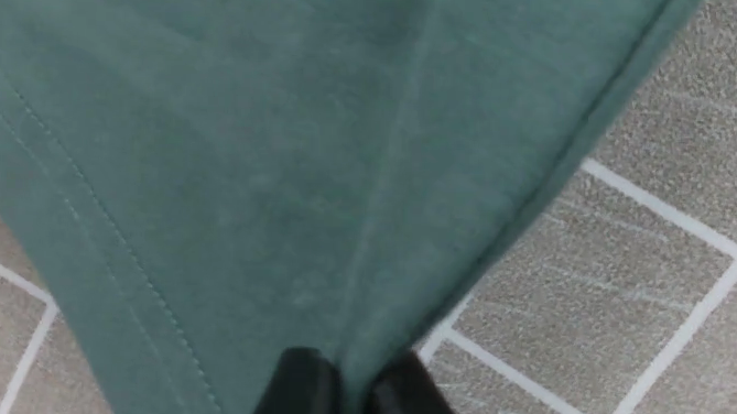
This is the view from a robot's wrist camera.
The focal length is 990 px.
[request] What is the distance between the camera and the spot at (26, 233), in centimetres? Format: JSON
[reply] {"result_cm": 21.7}
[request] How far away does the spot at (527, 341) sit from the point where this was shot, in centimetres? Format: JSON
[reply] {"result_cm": 20.4}
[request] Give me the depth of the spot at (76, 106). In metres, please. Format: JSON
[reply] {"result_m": 0.203}
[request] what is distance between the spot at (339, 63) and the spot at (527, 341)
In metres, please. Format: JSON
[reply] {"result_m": 0.068}
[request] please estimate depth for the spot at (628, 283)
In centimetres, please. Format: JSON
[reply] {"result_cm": 19.4}
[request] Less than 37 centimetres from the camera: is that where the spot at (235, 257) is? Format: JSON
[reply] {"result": true}
